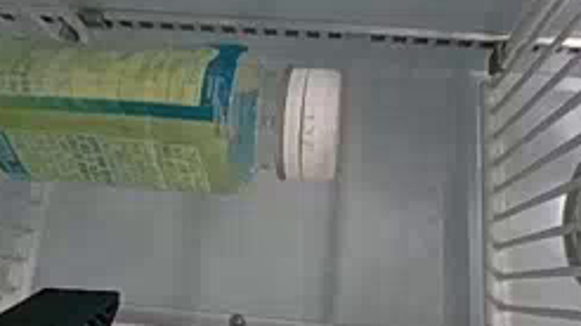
I need the length of the white cap. Answer in a sentence.
Answer: The actual length of the white cap is close to 3.6 centimetres.
Give me the width of the white cap, please. Answer in a sentence.
Answer: The real-world width of the white cap is close to 1.8 centimetres.
